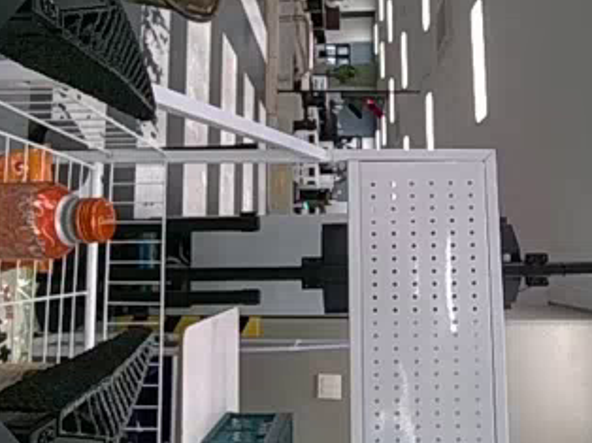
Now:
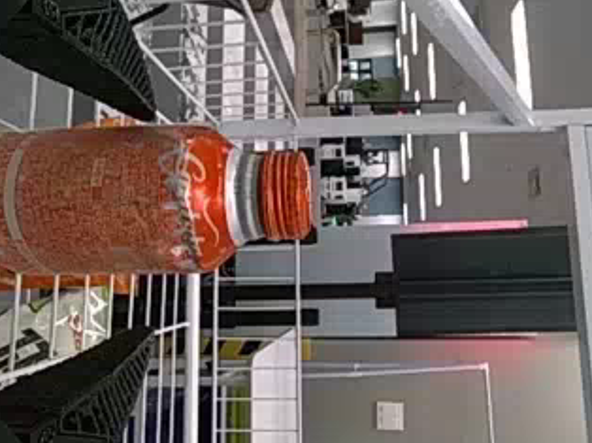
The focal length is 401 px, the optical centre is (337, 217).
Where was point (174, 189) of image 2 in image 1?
[25, 218]
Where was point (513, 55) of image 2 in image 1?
[472, 55]
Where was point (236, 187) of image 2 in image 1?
[60, 216]
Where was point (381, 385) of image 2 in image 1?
[320, 359]
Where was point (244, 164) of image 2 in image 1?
[66, 204]
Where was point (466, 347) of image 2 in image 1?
hidden
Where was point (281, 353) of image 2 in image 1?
[221, 327]
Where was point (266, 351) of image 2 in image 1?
[202, 324]
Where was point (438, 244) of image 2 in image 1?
hidden
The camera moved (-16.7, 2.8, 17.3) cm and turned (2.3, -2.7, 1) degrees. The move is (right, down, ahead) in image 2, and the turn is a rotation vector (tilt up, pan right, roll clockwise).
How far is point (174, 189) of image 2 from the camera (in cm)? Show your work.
In image 1: (25, 218)
Lens distortion: small
Without the rotation = (25, 218) rotated by (-2.3, 2.7, -1) degrees = (54, 239)
Shift in x = 54 - 174 = -120 px
Pixels from centre = 54 - 337 = -283 px
Depth = (focal length * move right - pixels from centre * move ahead) / shift = (401 * (-16.7) - (-283) * 17.3) / (-120) = (-6696.7 - (-4895.9)) / (-120) = -1800.8 / (-120) = 15.0 cm
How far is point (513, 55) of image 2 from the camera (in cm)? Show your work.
In image 1: (472, 55)
Lens distortion: small
Without the rotation = (472, 55) rotated by (-2.3, 2.7, -1) degrees = (488, 68)
Shift in x = 488 - 513 = -25 px
Pixels from centre = 488 - 337 = 151 px
Depth = (focal length * move right - pixels from centre * move ahead) / shift = (401 * (-16.7) - 151 * 17.3) / (-25) = (-6696.7 - 2612.3) / (-25) = -9309 / (-25) = 372.4 cm
